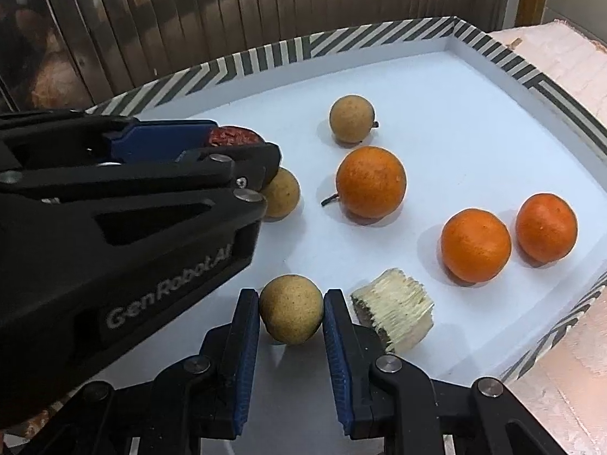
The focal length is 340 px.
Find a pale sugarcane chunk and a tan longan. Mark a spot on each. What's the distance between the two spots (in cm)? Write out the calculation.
Pale sugarcane chunk: pixel (394, 317), depth ~ 10.2 cm
Tan longan: pixel (292, 308), depth ~ 10.8 cm
Offset across the image ~ 3.3 cm
Depth offset = 10.8 - 10.2 = 0.6 cm
Distance = sqrt(offset across the image**2 + depth offset**2) = sqrt(3.3**2 + 0.6**2) = 3.4 cm
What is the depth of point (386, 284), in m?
0.111
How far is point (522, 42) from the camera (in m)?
0.284
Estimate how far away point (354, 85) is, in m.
0.224
